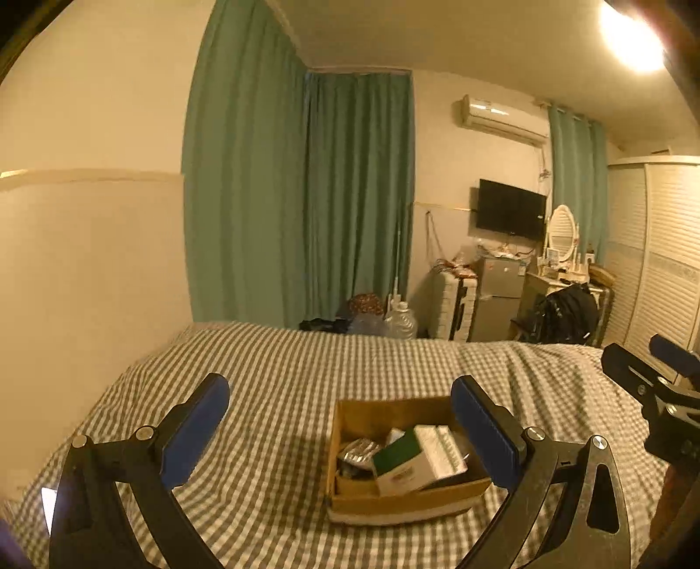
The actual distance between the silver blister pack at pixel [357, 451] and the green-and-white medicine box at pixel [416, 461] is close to 135 mm.
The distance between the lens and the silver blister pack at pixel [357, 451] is 375 mm.
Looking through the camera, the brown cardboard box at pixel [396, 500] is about 243 mm away.
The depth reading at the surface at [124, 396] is 414 mm.
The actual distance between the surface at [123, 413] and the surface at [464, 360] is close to 823 mm.
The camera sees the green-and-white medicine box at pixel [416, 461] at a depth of 265 mm.
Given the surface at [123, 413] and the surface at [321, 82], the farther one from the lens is the surface at [321, 82].
